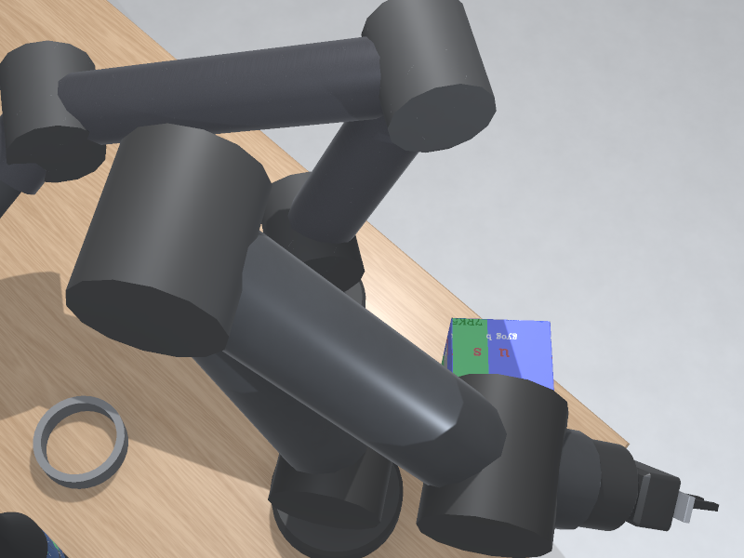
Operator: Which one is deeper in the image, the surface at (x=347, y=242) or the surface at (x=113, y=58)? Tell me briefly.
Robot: It would be the surface at (x=113, y=58).
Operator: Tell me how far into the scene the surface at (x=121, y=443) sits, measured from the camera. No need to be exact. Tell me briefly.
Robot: It's about 110 centimetres away.
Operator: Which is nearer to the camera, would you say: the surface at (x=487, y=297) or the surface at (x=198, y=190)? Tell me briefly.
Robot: the surface at (x=198, y=190)
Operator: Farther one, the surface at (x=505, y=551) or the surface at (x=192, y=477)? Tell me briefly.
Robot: The surface at (x=192, y=477) is the farther one.
